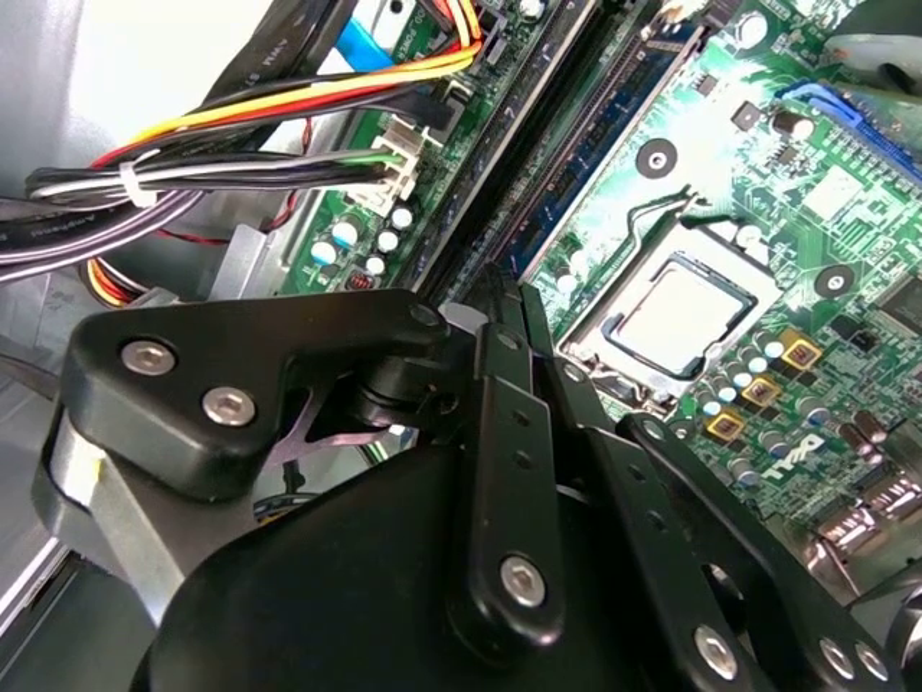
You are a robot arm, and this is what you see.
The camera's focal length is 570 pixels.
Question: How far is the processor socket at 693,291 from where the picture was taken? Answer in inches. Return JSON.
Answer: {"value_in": 7.2}

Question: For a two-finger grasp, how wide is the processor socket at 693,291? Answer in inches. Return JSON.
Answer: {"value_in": 2.2}

